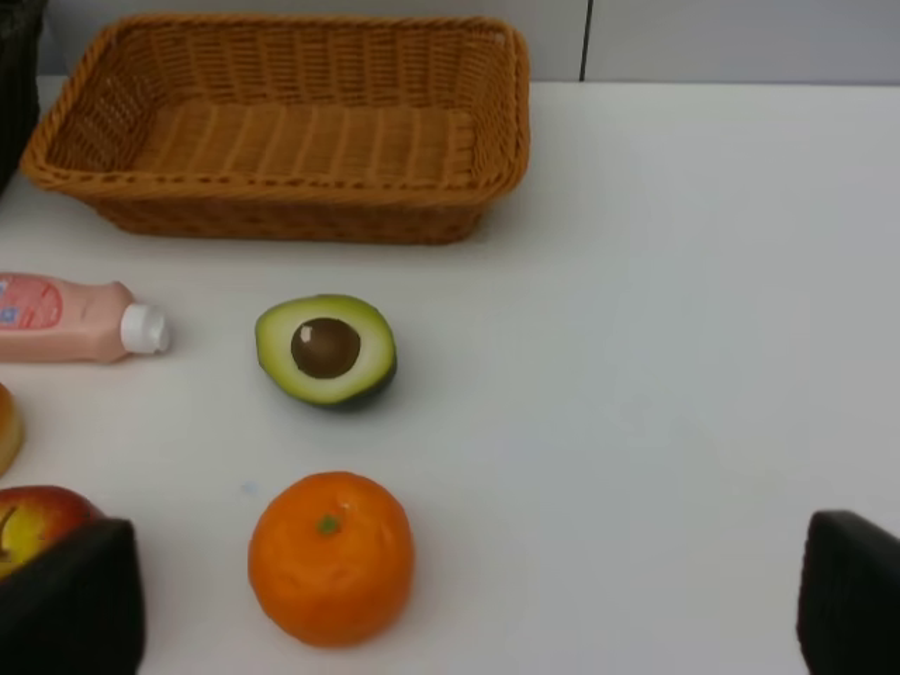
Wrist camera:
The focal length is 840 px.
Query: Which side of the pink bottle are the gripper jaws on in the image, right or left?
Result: Right.
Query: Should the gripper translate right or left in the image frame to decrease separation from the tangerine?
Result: Left.
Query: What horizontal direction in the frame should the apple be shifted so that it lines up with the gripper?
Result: Right.
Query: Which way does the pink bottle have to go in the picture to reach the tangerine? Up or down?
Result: Down.
